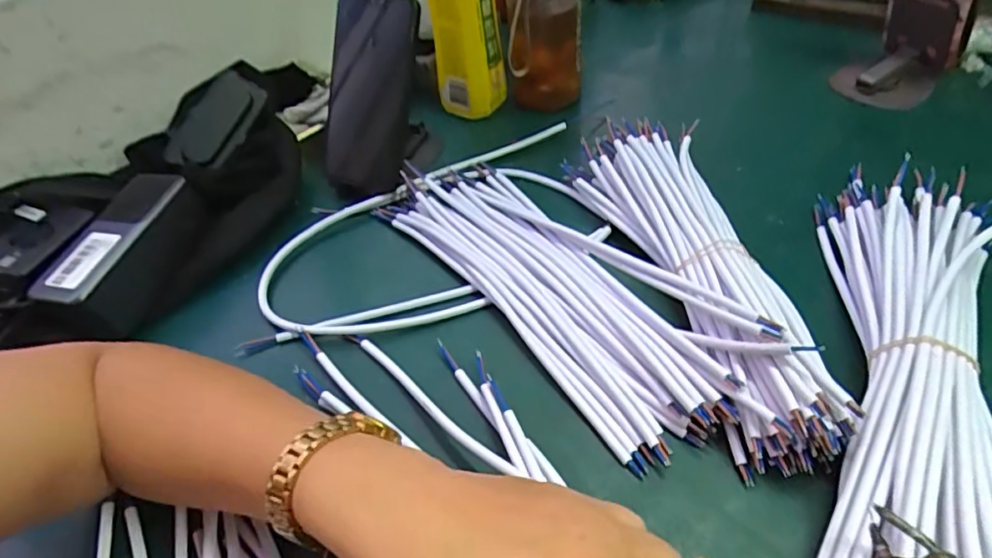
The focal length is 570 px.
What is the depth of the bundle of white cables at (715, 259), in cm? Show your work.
Opposite edges: (606, 119), (812, 472)
Real size ≈ 28.3 cm
Size in pixels = √((812 - 606)² + (472 - 119)²) = 409 px
Depth = focal length × real size / size in pixels = 570 × 28.3 / 409 = 39.4 cm
